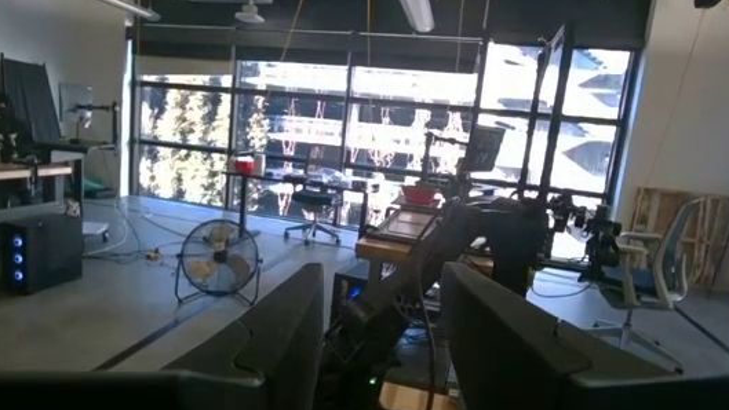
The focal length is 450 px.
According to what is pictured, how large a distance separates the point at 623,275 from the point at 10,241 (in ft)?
12.882

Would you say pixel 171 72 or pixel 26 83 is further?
pixel 171 72

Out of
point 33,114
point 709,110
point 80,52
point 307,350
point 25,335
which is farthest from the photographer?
point 80,52

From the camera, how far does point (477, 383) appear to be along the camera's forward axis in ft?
0.279

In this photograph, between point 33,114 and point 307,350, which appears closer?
point 307,350

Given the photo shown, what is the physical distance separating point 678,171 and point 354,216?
9.929 ft

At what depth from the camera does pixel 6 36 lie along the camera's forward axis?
13.014 ft

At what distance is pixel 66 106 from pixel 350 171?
2.618m

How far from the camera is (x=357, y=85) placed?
15.270ft

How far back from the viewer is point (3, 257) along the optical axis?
2.828 metres

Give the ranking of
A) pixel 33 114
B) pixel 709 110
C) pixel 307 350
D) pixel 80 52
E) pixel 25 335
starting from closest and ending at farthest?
pixel 307 350 → pixel 25 335 → pixel 33 114 → pixel 709 110 → pixel 80 52

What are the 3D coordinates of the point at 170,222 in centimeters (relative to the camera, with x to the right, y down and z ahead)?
(-207.8, 18.4, 468.8)

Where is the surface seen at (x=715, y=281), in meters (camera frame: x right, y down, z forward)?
(3.164, 0.689, 4.092)

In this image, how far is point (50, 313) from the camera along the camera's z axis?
8.691 ft

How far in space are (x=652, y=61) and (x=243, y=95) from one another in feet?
13.132

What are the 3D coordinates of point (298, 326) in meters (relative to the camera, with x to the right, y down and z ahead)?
(-0.011, 0.020, 0.072)

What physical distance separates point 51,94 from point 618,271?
4387 millimetres

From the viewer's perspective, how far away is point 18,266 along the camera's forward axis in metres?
2.816

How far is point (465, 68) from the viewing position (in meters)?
4.428

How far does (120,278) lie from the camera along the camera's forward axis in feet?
10.820

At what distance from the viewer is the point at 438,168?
14.010 ft

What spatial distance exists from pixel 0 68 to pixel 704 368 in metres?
5.446

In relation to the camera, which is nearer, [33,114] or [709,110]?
[33,114]
